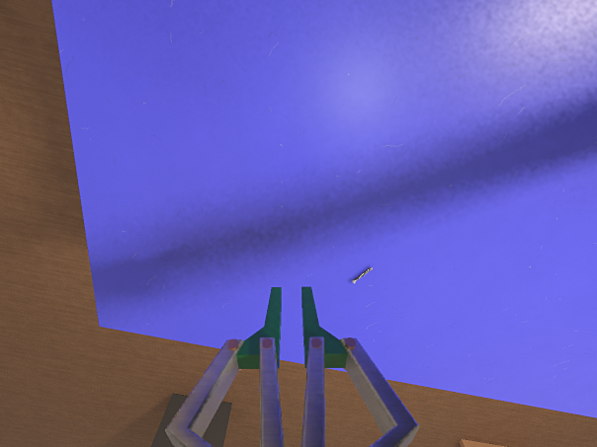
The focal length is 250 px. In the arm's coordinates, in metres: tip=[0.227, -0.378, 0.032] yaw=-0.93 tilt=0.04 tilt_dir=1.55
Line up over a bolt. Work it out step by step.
Bolt: at (362, 275)
Where the gripper would land: (294, 214)
Gap right in the image ≈ 0.070 m
Gap up in the image ≈ -0.070 m
Image right, in the arm's axes = (cos(yaw), sin(yaw)) = (cos(-0.93), sin(-0.93)) = (0.598, -0.802)
Image up, in the arm's axes = (-sin(yaw), cos(yaw)) = (0.802, 0.598)
Move = gap right × image right + gap up × image up = 0.070 × (0.598, -0.802) + (-0.070) × (0.802, 0.598) = (-0.014, -0.098) m
Goal = tip + move = (0.227, -0.378) + (-0.014, -0.098) = (0.213, -0.476) m
Length of the move = √((-0.014)² + (-0.098)²) = 0.099 m
Lined up before moving (within 0.02 m)? 0.099 ≥ 0.02, so no
